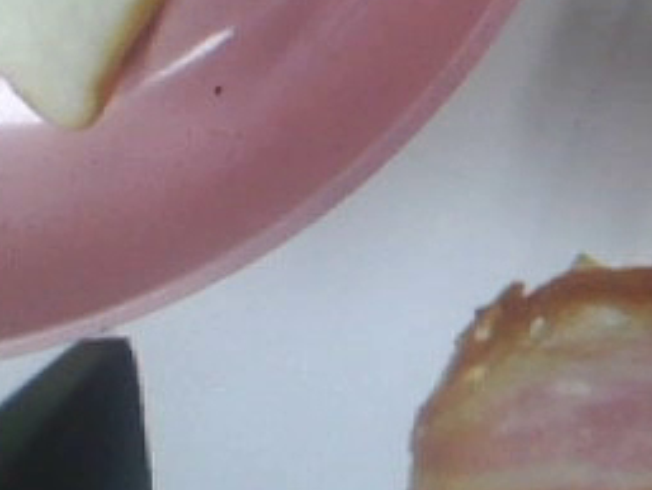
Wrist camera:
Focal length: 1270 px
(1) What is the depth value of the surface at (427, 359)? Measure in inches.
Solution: approximately 9.0 in
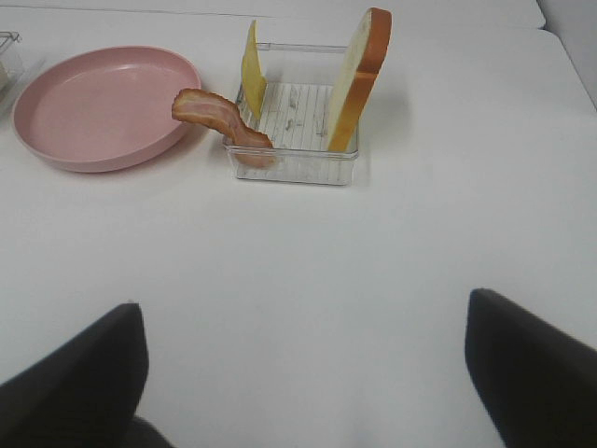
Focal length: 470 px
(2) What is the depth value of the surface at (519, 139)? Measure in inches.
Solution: approximately 19.8 in
